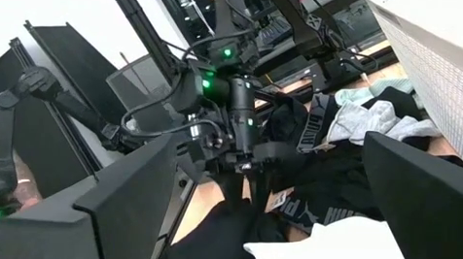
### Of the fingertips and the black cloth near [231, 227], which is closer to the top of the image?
the fingertips

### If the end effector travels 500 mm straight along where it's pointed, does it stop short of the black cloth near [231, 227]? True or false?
false

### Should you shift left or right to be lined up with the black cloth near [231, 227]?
left

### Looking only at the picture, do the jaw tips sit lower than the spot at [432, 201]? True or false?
false

